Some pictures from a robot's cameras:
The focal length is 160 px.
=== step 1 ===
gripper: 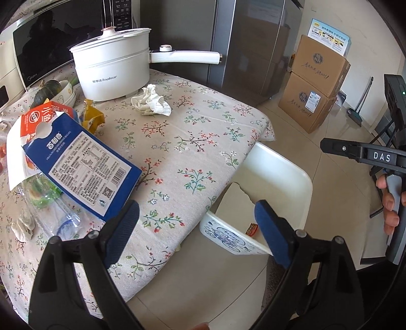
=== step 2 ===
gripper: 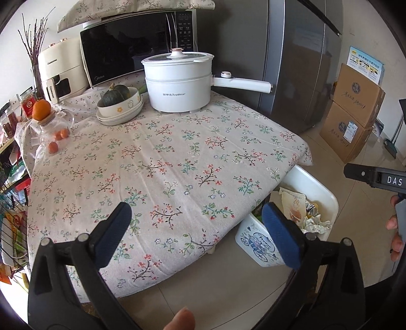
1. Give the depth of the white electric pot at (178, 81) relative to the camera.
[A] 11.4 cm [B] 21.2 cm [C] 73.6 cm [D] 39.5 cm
[D] 39.5 cm
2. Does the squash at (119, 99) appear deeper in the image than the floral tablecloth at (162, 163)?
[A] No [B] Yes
[B] Yes
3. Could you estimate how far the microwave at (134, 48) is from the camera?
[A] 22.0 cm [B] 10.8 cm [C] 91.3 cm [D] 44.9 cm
[D] 44.9 cm
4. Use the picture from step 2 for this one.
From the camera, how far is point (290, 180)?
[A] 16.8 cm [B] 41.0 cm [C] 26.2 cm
[B] 41.0 cm
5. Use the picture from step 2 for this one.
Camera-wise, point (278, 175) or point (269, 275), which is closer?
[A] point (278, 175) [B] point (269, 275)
[A] point (278, 175)
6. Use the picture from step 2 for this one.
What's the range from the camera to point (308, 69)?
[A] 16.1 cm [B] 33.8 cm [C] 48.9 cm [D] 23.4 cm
[C] 48.9 cm
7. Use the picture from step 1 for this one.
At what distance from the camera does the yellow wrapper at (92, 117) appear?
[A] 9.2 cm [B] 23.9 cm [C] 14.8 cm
[B] 23.9 cm
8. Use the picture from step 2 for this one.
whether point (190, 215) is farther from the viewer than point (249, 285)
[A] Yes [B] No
[B] No
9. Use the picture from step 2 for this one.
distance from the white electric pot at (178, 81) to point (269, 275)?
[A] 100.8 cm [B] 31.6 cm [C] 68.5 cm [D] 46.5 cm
[C] 68.5 cm
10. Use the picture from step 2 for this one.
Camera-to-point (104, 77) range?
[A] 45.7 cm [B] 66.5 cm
[A] 45.7 cm
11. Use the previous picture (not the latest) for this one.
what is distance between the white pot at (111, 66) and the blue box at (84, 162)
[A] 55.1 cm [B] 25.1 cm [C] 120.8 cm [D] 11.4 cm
[B] 25.1 cm
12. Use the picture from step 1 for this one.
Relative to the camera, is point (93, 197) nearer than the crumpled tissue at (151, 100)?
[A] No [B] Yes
[B] Yes
